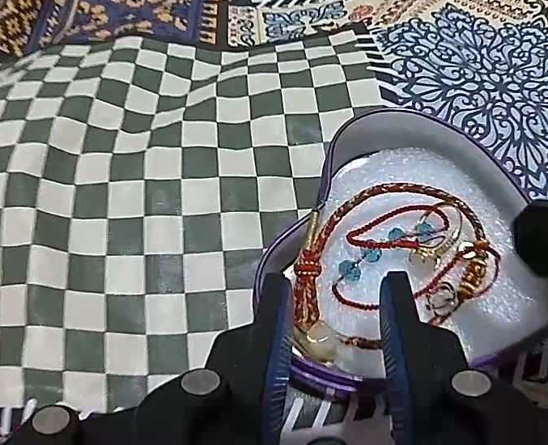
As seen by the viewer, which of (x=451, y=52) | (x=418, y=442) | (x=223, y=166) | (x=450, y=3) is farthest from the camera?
(x=450, y=3)

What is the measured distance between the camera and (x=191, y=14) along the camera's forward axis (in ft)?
0.917

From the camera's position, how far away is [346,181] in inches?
6.50

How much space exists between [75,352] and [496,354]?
0.135 m

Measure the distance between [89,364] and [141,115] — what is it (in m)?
0.113

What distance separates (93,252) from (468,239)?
0.441ft

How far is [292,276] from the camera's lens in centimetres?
15.2

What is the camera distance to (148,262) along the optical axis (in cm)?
18.1

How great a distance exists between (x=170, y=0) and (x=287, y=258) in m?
0.210

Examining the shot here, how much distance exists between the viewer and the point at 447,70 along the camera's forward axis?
21.8cm

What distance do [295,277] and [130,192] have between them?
7.7cm

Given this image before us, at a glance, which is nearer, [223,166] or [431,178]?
[431,178]

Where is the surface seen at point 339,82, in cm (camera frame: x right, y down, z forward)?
(2.9, -6.3, 21.6)

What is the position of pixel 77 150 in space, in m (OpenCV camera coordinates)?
(-0.083, -0.028, 0.195)

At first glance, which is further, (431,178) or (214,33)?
(214,33)

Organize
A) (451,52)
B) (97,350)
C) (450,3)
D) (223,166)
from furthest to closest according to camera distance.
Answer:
(450,3) > (451,52) > (223,166) > (97,350)

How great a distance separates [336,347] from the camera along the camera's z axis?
0.479ft

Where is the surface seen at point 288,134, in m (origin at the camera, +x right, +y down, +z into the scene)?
(0.006, -0.037, 0.206)

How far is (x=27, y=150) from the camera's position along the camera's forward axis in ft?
0.603

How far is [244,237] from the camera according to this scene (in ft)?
0.611

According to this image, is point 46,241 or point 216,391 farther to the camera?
point 46,241

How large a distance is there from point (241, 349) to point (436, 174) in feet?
0.346

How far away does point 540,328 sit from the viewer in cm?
13.4
